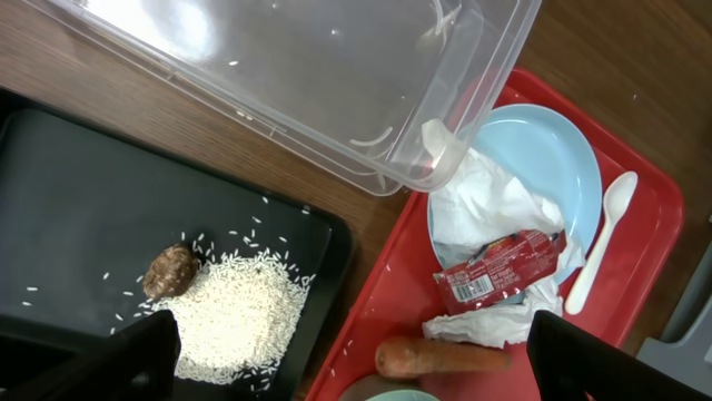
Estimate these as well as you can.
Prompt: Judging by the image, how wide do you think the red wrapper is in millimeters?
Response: 50mm

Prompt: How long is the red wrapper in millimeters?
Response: 122mm

